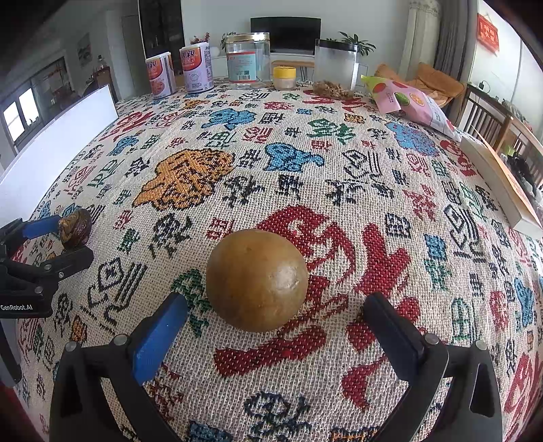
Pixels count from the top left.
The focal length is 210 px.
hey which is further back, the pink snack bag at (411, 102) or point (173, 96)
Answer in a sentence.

Comparing the pink snack bag at (411, 102) with point (173, 96), the object at greater depth is point (173, 96).

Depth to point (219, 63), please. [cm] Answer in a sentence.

Point (219, 63) has a depth from the camera of 199.8 centimetres.

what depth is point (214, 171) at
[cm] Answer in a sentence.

Point (214, 171) sits 18.1 centimetres from the camera.

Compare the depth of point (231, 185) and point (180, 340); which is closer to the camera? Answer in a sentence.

When point (231, 185) and point (180, 340) are compared by distance to the camera, the closer is point (180, 340).

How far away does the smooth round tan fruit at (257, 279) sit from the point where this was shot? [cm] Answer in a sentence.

Relative to the camera, the smooth round tan fruit at (257, 279) sits at a depth of 7.8 centimetres.

